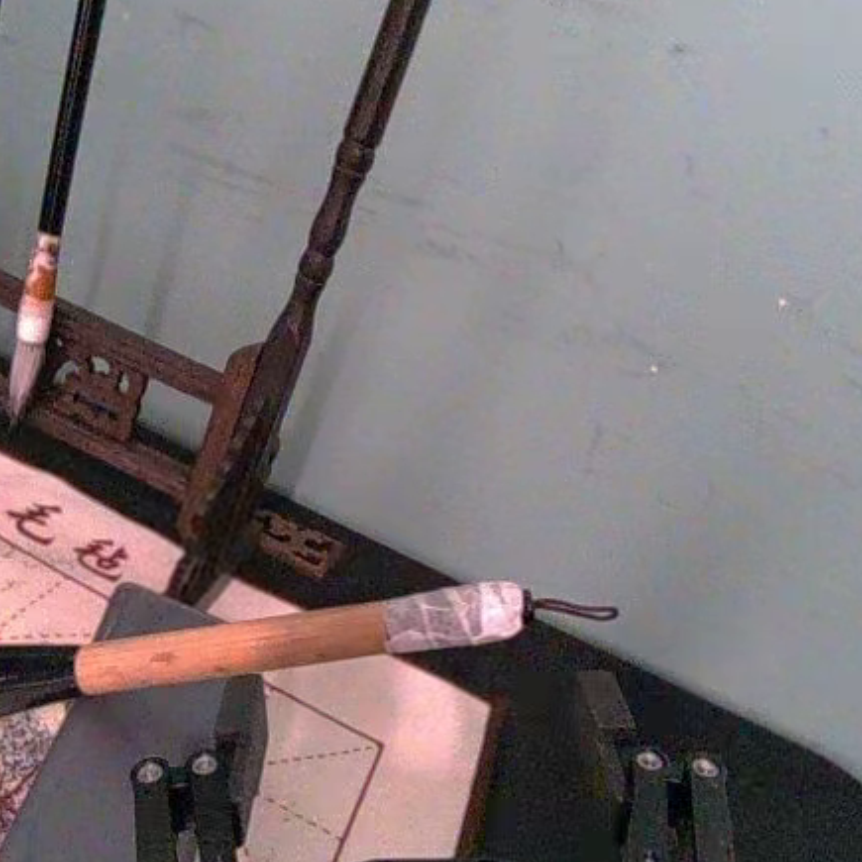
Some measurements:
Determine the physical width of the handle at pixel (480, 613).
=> 1.2 centimeters
